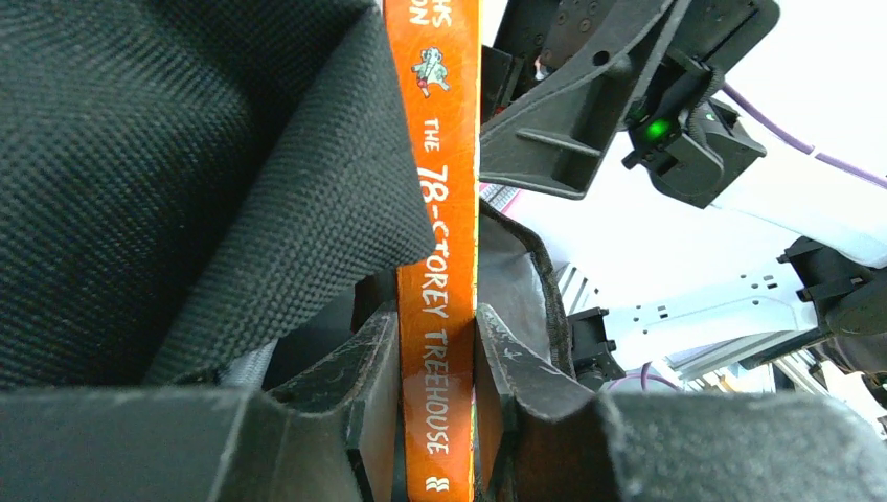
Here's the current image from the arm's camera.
**Question:** How far must the fingertips go to be at the black fabric near (142, 110)? Measure in millimeters. Digits only.
**Answer:** 97

